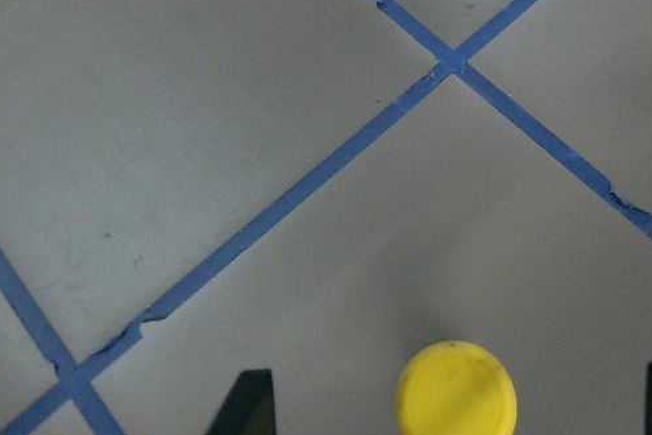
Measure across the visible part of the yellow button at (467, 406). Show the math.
Real size ≈ 3.8 cm
Edges: (397, 406), (515, 406)
Size in pixels = 515 − 397 = 118 px
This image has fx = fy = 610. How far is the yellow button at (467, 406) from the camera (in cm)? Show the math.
Distance = focal length × real size ÷ size in pixels = 610 × 3.8 ÷ 118 = 19.6 cm
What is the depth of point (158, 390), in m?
0.272
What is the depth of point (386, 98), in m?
0.326
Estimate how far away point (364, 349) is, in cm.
27.4
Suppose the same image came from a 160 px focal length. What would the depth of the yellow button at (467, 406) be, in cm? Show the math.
Distance = focal length × real size ÷ size in pixels = 160 × 3.8 ÷ 118 = 5.2 cm
